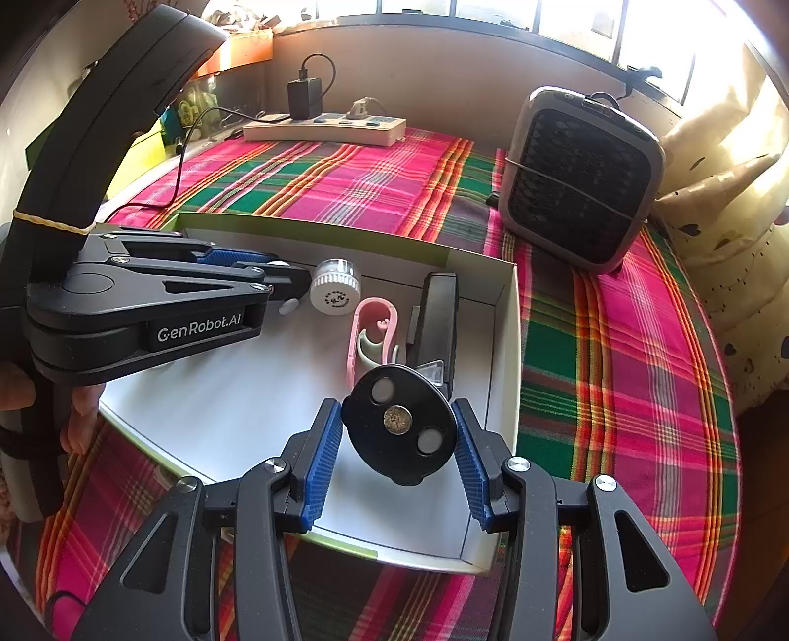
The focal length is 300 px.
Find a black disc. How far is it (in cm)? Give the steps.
Location: (398, 424)
Edges: (357, 382), (442, 466)
Apparent size = sqrt((442 - 357)^2 + (466 - 382)^2) = 120 px
Actual size ≈ 4.6 cm
Depth = focal length * actual size / apparent size = 300 * 4.6 / 120 = 11.5 cm
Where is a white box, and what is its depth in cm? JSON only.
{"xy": [503, 345], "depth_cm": 14.2}
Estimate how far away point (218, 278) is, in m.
0.10
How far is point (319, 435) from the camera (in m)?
0.09
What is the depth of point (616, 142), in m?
0.13
